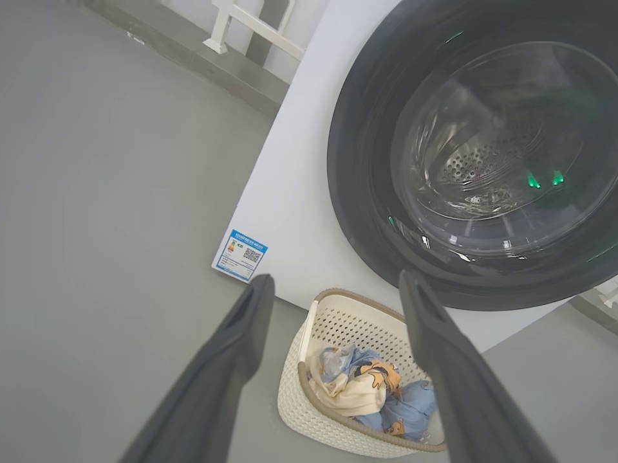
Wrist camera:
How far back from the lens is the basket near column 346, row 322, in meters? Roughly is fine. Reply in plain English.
Along the camera's viewing axis, the basket near column 346, row 322 is 0.60 m out.
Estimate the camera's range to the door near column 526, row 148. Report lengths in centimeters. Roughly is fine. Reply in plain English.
Looking through the camera, the door near column 526, row 148 is about 41 cm away.
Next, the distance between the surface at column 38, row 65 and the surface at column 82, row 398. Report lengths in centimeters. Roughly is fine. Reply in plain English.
The surface at column 82, row 398 lies at a distance from the surface at column 38, row 65 of about 78 cm.
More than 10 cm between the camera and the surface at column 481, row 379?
no
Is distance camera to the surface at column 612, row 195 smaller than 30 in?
yes
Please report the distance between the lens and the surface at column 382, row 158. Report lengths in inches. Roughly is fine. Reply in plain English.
The distance from the camera to the surface at column 382, row 158 is 16 in.
